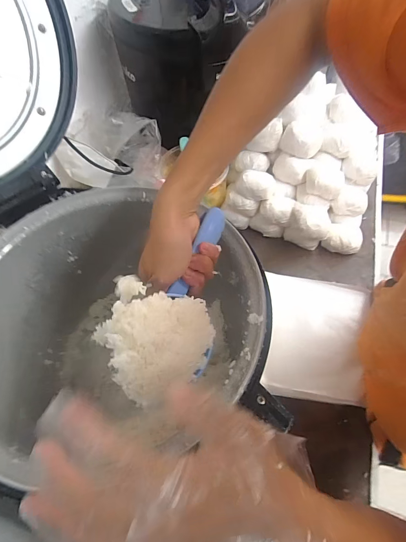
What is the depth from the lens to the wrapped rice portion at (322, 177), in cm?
72.7
